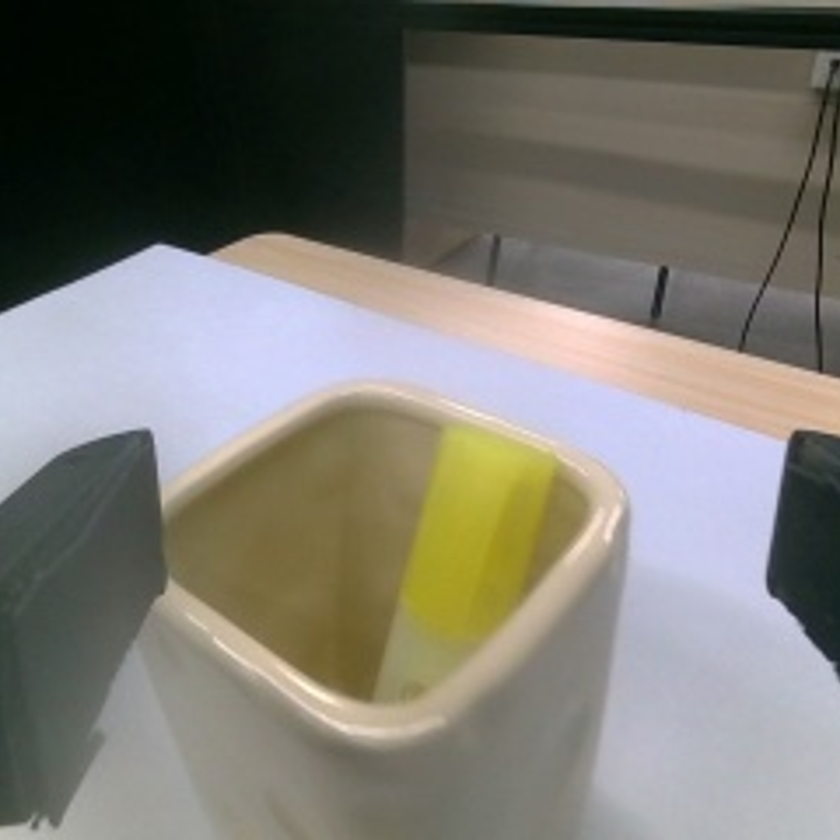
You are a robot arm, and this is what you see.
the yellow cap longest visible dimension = 4 cm
